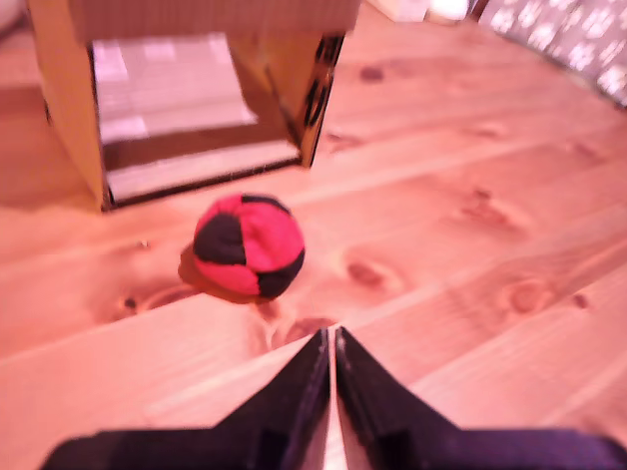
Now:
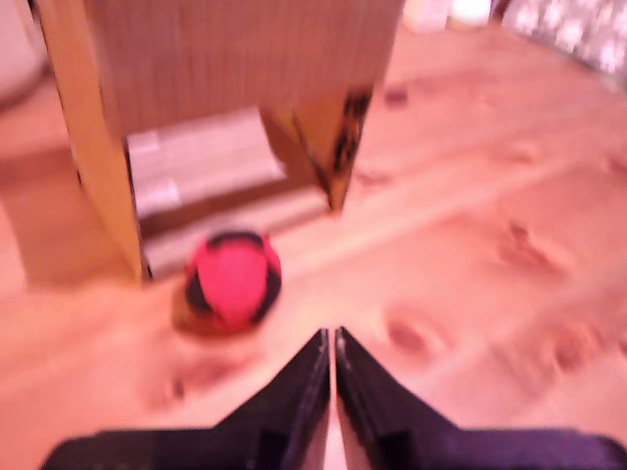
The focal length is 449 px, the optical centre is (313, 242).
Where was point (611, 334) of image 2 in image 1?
[566, 288]
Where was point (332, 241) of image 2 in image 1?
[299, 189]
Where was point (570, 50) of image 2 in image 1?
[542, 47]
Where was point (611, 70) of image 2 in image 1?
[579, 68]
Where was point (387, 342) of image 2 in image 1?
[346, 278]
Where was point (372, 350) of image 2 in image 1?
[331, 285]
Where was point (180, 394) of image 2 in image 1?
[132, 312]
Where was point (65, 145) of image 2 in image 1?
[35, 84]
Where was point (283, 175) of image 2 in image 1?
[252, 119]
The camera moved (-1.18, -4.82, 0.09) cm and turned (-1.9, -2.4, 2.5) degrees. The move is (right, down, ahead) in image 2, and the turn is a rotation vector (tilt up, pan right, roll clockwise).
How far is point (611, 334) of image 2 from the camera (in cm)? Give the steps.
Same point in image 1: (566, 288)
Lens distortion: small
Corrected for the turn = (566, 288) rotated by (1.9, 2.4, -2.5) degrees = (592, 262)
Shift in y = 262 - 334 = -72 px
Pixels from centre = 262 - 242 = 20 px
Depth = (focal length * move down - pixels from centre * move ahead) / shift = (449 * (-4.82) - 20 * 0.09) / (-72) = (-2164.18 - 1.8) / (-72) = -2165.98 / (-72) = 30.1 cm
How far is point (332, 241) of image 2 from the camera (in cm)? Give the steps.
Same point in image 1: (299, 189)
Lens distortion: small
Corrected for the turn = (299, 189) rotated by (1.9, 2.4, -2.5) degrees = (315, 174)
Shift in y = 174 - 241 = -67 px
Pixels from centre = 174 - 242 = -68 px
Depth = (focal length * move down - pixels from centre * move ahead) / shift = (449 * (-4.82) - (-68) * 0.09) / (-67) = (-2164.18 - (-6.12)) / (-67) = -2158.06 / (-67) = 32.2 cm
